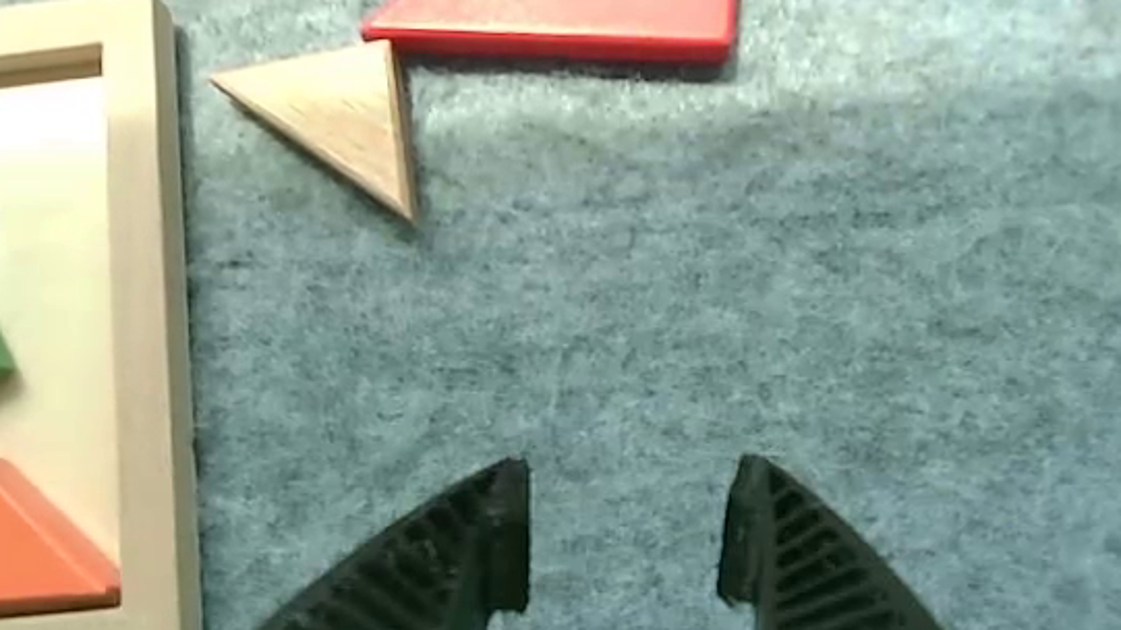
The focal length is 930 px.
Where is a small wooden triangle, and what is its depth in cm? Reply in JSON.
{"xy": [336, 104], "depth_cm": 16.8}
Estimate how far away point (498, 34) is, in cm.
17.1
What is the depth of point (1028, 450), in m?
0.163
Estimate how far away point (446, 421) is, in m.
0.168
